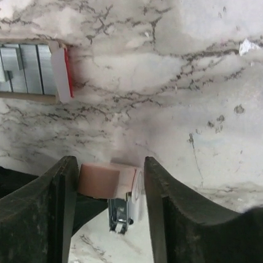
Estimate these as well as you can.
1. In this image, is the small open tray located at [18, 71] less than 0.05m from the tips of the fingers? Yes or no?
no
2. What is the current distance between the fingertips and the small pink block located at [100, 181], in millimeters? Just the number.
13
